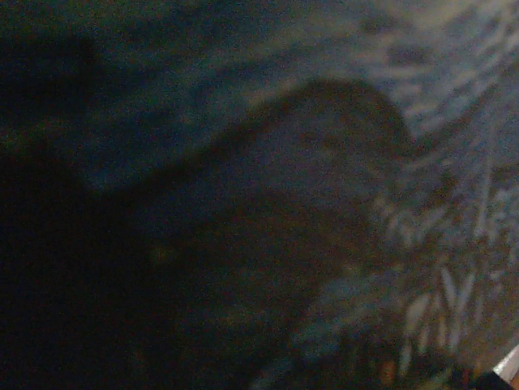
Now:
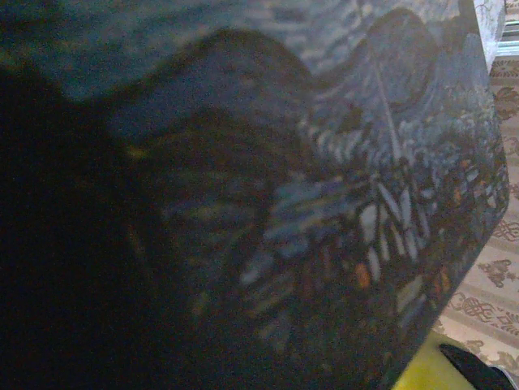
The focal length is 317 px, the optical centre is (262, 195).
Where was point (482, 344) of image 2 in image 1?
out of view
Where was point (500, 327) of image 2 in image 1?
out of view
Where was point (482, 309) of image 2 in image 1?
out of view
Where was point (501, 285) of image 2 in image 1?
out of view
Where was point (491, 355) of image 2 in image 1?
out of view
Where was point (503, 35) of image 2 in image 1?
out of view
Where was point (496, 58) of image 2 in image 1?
out of view
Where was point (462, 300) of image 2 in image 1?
out of view
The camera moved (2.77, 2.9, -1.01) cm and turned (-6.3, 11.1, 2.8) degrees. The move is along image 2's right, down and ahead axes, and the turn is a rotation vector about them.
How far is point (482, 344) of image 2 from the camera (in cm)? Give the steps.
In image 1: out of view, so can't triangulate
Depth by eye: about 51.4 cm
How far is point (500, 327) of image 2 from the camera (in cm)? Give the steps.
In image 1: out of view, so can't triangulate
Depth by eye: about 50.3 cm
